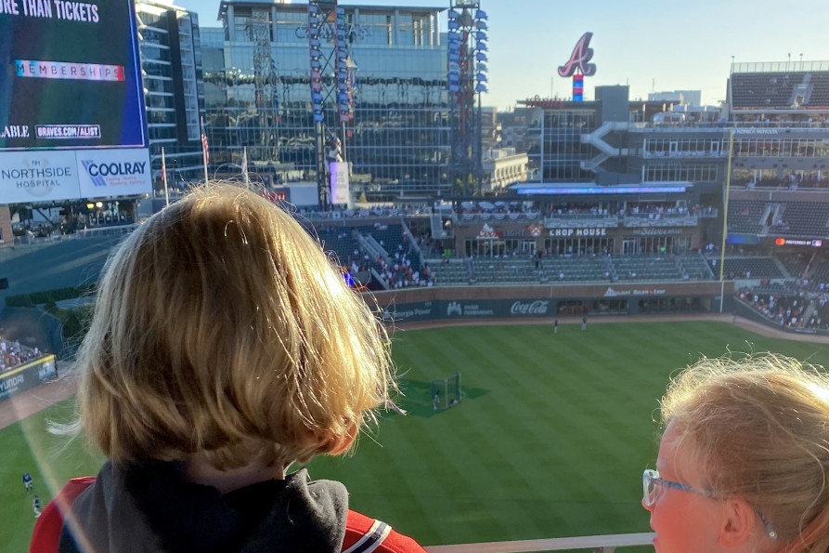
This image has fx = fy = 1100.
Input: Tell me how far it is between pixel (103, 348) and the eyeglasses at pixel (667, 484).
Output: I get 576 mm.
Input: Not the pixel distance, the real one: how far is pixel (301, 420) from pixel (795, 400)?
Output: Approximately 492 mm.
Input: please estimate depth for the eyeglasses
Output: 1113 mm from the camera.
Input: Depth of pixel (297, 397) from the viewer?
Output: The depth is 1069 mm.
